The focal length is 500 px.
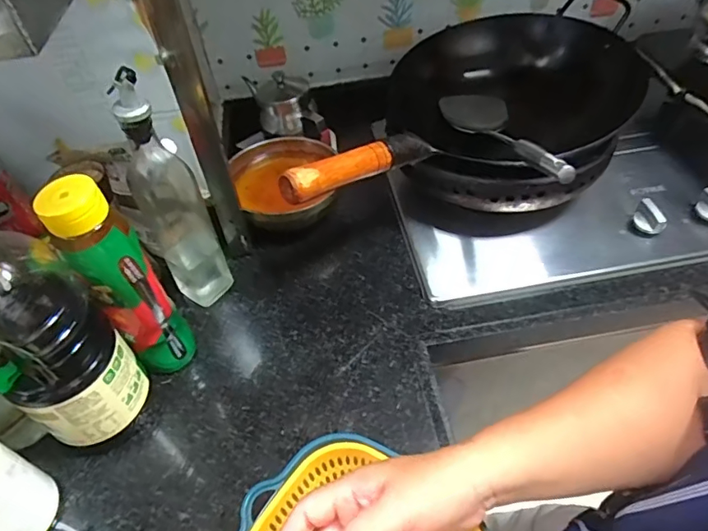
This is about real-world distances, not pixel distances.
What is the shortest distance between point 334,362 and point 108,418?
23.9cm

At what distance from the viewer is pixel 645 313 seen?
591 millimetres

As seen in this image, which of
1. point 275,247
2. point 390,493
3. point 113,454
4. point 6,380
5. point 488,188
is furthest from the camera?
point 275,247

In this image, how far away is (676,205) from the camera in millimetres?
693

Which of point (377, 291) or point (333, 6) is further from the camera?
point (333, 6)

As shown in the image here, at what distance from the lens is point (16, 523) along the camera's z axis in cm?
44.9

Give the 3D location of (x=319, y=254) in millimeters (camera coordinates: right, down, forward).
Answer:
(-49, -16, 703)

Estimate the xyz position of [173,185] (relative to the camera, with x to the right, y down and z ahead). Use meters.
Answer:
(-0.207, -0.092, 0.571)

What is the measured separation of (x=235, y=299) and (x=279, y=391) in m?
0.154

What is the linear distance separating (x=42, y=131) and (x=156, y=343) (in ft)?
1.051

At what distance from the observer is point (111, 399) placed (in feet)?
1.579

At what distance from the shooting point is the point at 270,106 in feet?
2.463

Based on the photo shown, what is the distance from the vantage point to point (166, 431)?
1.755ft

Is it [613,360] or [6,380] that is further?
[6,380]

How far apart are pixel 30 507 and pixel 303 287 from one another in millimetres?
363

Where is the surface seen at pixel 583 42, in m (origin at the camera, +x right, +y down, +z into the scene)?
(0.310, -0.301, 0.674)

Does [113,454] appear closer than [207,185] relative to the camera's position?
Yes

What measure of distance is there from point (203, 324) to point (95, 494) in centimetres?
21.4

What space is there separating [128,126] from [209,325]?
26.3cm

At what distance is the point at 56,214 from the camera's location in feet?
1.380

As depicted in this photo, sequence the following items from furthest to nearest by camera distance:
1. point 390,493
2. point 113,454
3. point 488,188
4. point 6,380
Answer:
point 488,188 → point 113,454 → point 6,380 → point 390,493

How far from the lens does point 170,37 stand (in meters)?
0.485

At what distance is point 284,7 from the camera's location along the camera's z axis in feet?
2.658
